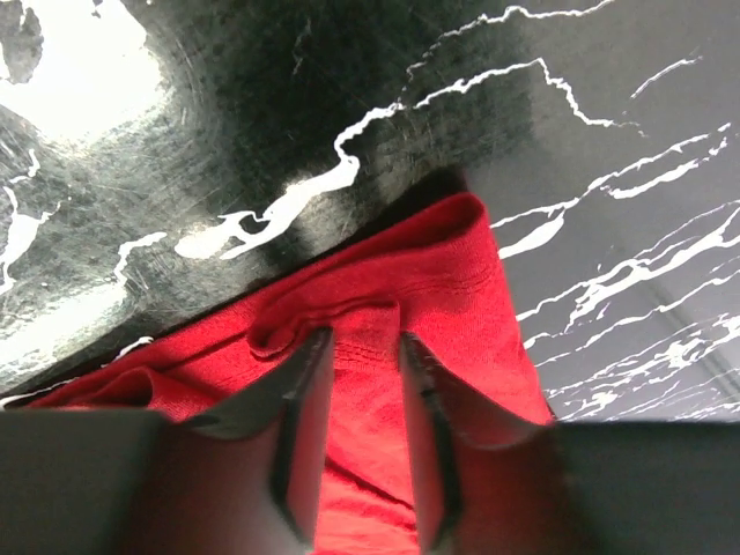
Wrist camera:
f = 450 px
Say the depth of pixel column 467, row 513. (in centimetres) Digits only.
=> 5.8
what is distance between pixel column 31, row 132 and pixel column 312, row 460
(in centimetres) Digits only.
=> 8.7
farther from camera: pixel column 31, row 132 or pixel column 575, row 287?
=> pixel column 575, row 287
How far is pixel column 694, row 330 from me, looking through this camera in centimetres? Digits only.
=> 23.0
